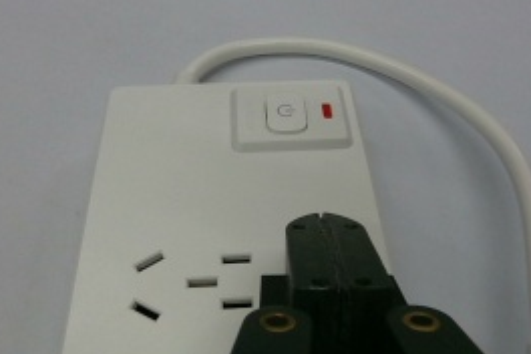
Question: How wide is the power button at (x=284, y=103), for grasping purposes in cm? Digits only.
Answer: 1.3

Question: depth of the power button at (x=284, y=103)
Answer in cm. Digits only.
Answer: 14.9

